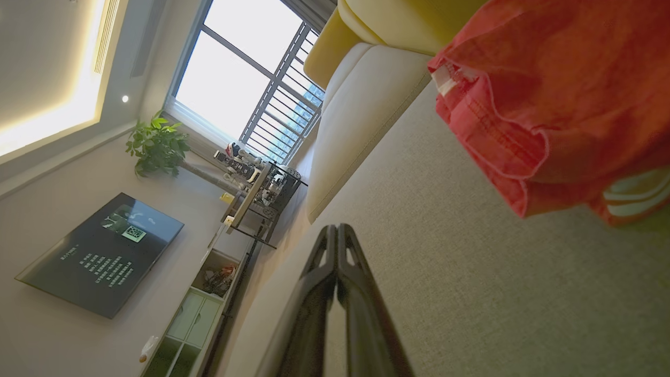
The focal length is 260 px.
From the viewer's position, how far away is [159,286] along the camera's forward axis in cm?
243.6

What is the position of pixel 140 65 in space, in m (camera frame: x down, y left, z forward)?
(-1.557, 2.455, 3.375)

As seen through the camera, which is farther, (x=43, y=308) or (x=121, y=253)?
(x=121, y=253)

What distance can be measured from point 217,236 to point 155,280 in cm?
69.9

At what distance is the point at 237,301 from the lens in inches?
104.32

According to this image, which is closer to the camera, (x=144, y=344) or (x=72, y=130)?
(x=144, y=344)

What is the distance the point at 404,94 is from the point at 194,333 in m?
2.327

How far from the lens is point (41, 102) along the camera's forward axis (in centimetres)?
229.1

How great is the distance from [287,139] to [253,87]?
905mm

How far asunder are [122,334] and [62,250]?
0.906 m

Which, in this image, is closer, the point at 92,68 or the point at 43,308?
the point at 43,308

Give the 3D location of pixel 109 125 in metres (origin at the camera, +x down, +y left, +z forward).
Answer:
(-0.801, 2.870, 3.340)

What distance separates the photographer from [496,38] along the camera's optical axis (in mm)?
152

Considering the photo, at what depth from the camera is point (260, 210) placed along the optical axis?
318.0cm

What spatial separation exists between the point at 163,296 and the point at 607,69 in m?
3.070

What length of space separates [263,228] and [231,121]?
2.066 m

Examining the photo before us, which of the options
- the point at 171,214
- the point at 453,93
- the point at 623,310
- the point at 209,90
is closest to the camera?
the point at 623,310

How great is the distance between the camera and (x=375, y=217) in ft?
1.022

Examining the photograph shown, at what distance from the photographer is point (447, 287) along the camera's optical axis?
18.5 centimetres

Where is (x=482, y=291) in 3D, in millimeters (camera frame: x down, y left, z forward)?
(66, -95, 164)

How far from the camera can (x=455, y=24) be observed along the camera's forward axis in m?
0.527

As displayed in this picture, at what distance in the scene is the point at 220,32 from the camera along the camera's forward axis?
373.5cm

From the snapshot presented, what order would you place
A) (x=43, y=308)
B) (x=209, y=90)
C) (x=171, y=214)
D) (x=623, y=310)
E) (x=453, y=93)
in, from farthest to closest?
1. (x=209, y=90)
2. (x=171, y=214)
3. (x=43, y=308)
4. (x=453, y=93)
5. (x=623, y=310)
